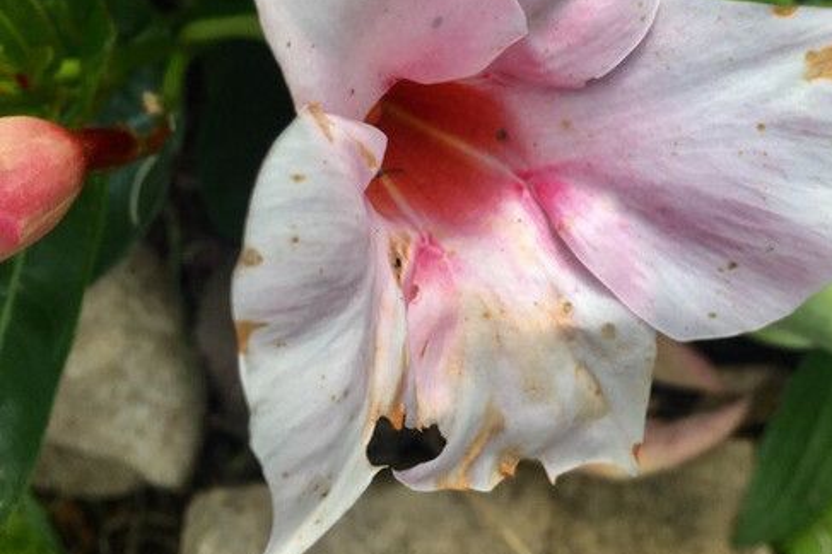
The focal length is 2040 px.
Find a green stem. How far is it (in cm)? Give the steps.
Pixel: (219, 29)
Edges: (178, 36), (258, 24)
Size in pixels = √((258 − 178)² + (36 − 24)²) = 81 px
Physical size ≈ 1.1 cm
Distance = focal length × physical size / size in pixels = 2040 × 1.1 / 81 = 27.7 cm
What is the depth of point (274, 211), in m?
0.190
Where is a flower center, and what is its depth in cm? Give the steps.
Pixel: (439, 154)
Edges: (433, 86), (448, 228)
Size in pixels = √((448 − 433)² + (228 − 86)²) = 143 px
Physical size ≈ 1.6 cm
Distance = focal length × physical size / size in pixels = 2040 × 1.6 / 143 = 22.8 cm
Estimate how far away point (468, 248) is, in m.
0.226
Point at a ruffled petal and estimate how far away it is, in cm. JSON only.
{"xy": [315, 329], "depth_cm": 19.9}
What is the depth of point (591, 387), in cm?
22.4
